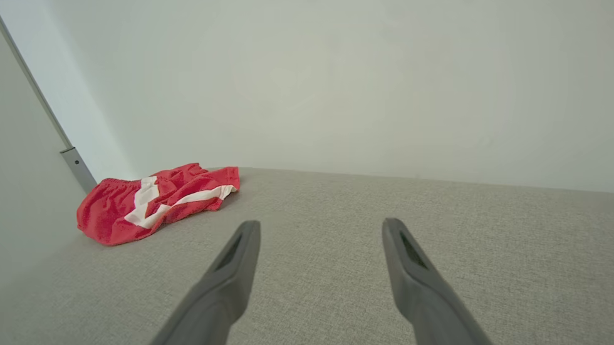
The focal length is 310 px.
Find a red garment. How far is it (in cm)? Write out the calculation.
Pixel: (124, 208)
Edges: (77, 217), (239, 188)
Size in pixels = √((239 - 77)² + (217 - 188)²) = 165 px
Actual size ≈ 23.2 cm
Distance = focal length · actual size / size in pixels = 310 · 23.2 / 165 = 43.6 cm
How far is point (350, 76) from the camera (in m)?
0.54
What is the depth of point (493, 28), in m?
0.41
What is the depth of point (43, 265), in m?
0.39
